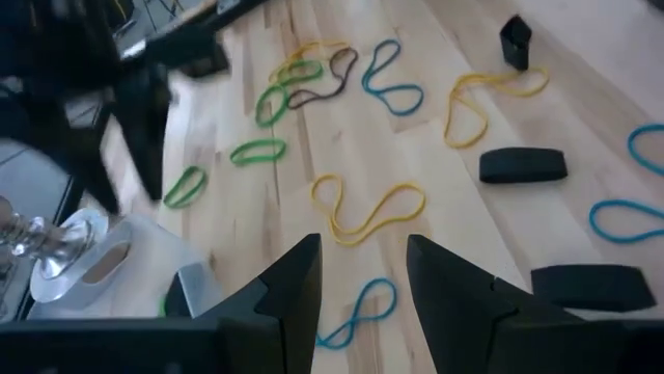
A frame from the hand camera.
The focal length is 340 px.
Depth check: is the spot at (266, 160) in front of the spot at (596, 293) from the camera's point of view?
No.
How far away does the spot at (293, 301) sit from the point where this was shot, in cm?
~6.5 cm.
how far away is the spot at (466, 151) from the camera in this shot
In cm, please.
~28.0 cm.
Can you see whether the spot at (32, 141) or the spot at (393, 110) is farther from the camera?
The spot at (393, 110).
